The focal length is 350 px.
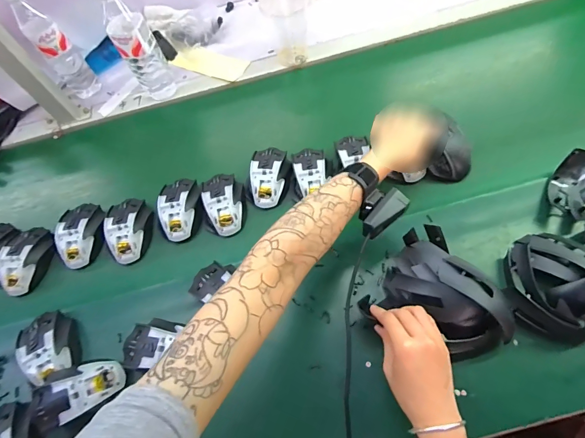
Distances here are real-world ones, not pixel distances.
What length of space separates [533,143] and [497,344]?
37.3 cm

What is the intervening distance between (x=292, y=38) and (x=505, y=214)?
520mm

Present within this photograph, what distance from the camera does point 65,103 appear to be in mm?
728

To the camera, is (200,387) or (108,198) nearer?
(200,387)

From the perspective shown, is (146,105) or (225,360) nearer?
(225,360)

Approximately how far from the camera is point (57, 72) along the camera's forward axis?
2.362ft

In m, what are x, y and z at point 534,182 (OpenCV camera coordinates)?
(0.380, -0.057, 0.544)

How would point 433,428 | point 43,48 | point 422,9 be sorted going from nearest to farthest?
point 433,428 < point 43,48 < point 422,9

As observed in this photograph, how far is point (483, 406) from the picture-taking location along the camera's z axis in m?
0.41

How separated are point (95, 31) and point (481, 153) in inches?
35.98

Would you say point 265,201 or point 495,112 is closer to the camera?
point 265,201

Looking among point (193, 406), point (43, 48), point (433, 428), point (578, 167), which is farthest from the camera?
point (43, 48)

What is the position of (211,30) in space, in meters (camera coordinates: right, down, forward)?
(-0.187, -0.432, 0.800)

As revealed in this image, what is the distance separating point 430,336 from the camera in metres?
0.37

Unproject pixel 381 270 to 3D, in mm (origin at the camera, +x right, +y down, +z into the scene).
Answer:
(131, 76, 513)

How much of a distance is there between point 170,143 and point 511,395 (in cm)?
72.6

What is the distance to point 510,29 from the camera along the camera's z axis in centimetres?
71.6

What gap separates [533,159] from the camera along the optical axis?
0.58 m

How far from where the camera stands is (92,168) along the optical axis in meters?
0.73

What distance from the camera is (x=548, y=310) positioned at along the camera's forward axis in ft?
1.37

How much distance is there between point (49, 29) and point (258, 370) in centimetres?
73.3

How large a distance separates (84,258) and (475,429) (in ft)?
2.02

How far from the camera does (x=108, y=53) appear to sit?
86.8 cm
